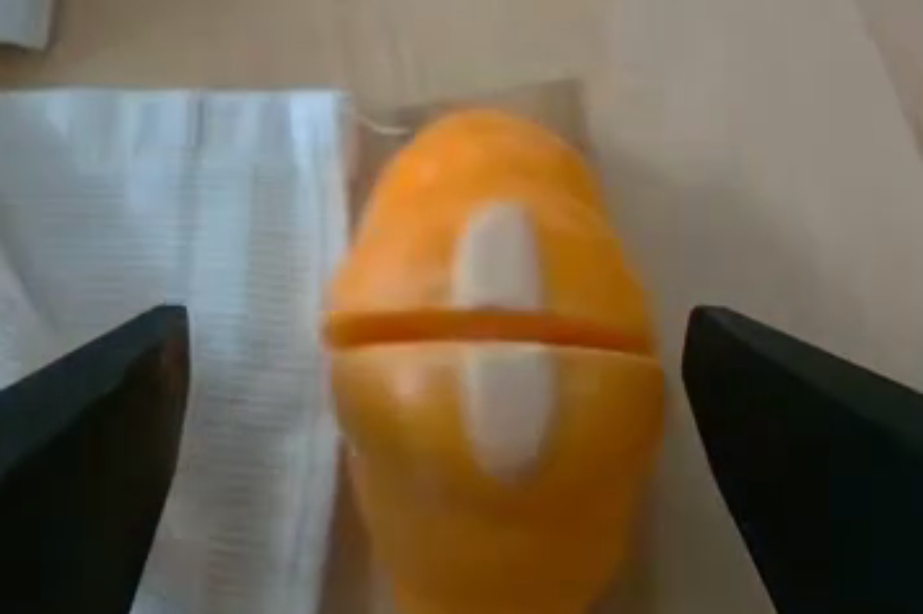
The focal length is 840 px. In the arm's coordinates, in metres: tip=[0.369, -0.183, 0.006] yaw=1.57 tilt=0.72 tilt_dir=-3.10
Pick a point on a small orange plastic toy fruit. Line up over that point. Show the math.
Small orange plastic toy fruit: pixel (493, 384)
Where the gripper would land: (456, 351)
Gap right in the image: about 0.004 m
Gap up in the image: about -0.007 m
Image right, in the arm's axes = (cos(yaw), sin(yaw)) = (cos(1.57), sin(1.57)) = (0.001, 1.000)
Image up, in the arm's axes = (-sin(yaw), cos(yaw)) = (-1.000, 0.001)
Move = gap right * image right + gap up * image up = 0.004 * (0.001, 1.000) + (-0.007) * (-1.000, 0.001) = (0.007, 0.004) m
Target = tip + move = (0.369, -0.183) + (0.007, 0.004) = (0.376, -0.179) m
Distance to move = sqrt(0.007^2 + 0.004^2) = 0.008 m
Lined up already (within 0.02 m)? 0.008 < 0.02, so yes
